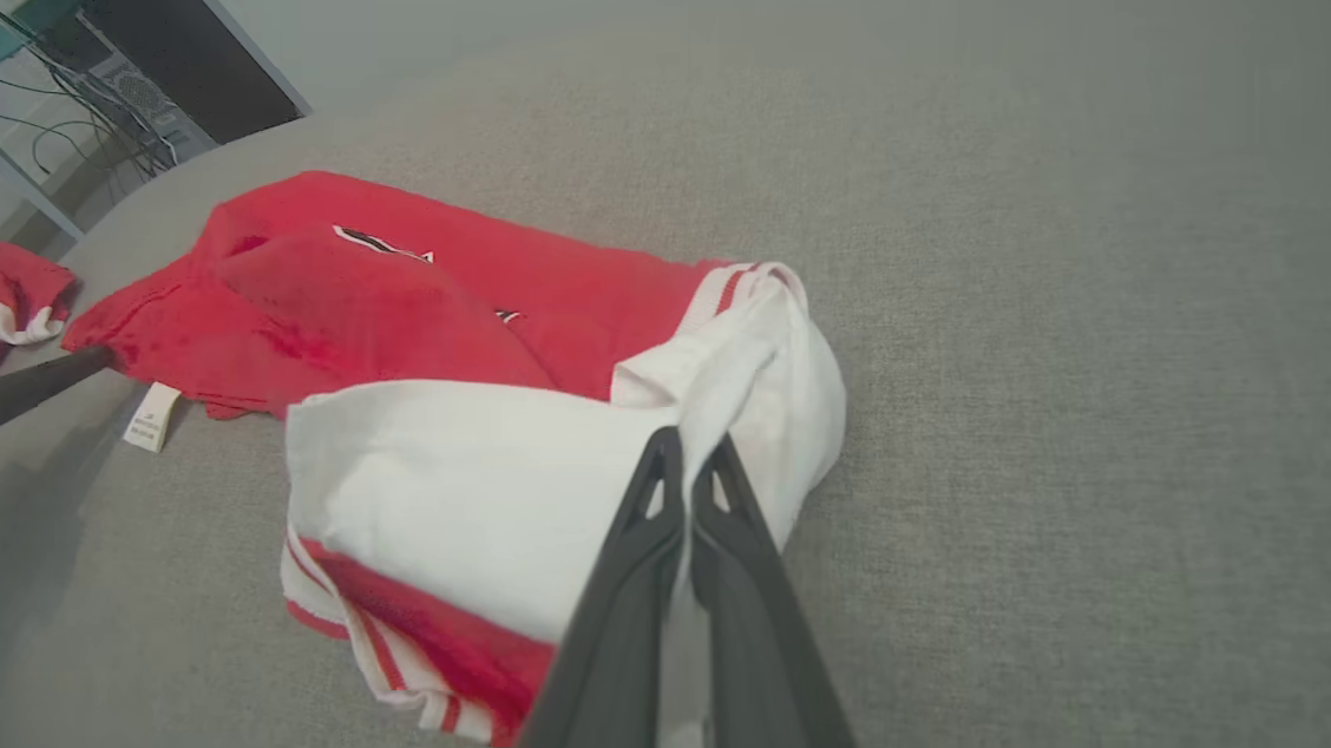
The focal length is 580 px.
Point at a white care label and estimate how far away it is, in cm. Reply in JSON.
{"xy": [152, 415], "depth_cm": 28.2}
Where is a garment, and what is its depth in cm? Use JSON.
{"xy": [21, 280], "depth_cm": 42.0}
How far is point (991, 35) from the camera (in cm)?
24.6
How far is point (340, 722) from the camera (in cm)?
18.3
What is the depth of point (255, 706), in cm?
19.7
